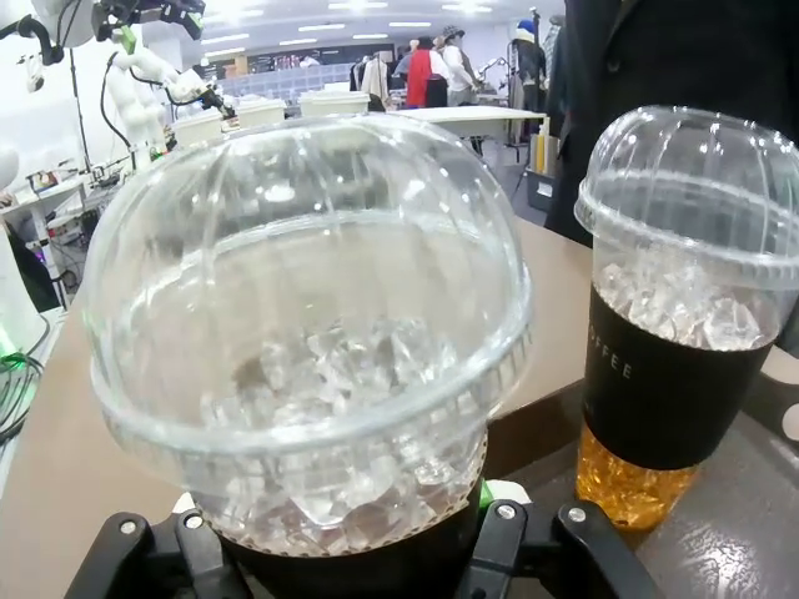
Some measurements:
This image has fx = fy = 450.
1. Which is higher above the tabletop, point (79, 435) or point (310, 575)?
point (310, 575)
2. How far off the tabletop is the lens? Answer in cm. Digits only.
19.5
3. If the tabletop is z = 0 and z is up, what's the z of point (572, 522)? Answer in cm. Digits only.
10.2
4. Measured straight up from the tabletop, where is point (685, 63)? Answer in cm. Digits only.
22.1
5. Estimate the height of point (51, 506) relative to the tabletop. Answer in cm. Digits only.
0.0
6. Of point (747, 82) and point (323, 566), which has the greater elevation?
point (747, 82)
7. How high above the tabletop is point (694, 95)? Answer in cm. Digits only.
19.0
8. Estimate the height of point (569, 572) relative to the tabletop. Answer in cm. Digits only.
9.3
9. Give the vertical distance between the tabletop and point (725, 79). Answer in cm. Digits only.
21.2
